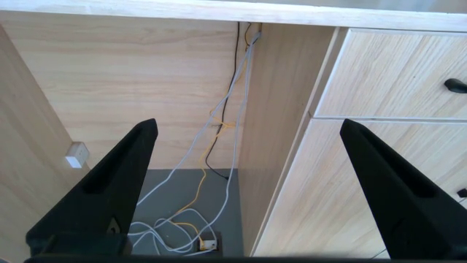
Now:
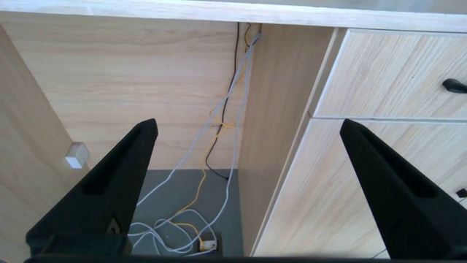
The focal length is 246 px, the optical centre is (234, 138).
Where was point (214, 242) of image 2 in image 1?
[214, 241]
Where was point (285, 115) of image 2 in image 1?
[286, 115]
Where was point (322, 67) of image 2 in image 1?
[323, 67]
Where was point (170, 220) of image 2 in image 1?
[170, 220]
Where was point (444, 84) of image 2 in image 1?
[445, 84]
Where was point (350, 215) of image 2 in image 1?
[350, 215]
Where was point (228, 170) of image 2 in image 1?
[228, 170]
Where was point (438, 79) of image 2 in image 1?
[440, 79]
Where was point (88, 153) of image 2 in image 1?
[88, 152]
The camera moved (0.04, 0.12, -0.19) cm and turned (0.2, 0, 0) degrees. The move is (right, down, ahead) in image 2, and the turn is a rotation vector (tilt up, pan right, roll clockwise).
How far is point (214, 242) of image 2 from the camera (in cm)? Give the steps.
In image 1: (214, 241)
Lens distortion: small
Corrected for the turn = (214, 241) rotated by (-0.2, 0, 0) degrees = (214, 242)
Parallax in x = 214 - 214 = 0 px, too small to triangulate
Estimated depth: about 111.5 cm
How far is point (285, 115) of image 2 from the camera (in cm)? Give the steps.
In image 1: (286, 115)
Lens distortion: small
Corrected for the turn = (286, 115) rotated by (-0.2, 0, 0) degrees = (286, 116)
Parallax in x = 286 - 285 = 1 px, too small to triangulate
Estimated depth: about 52.4 cm
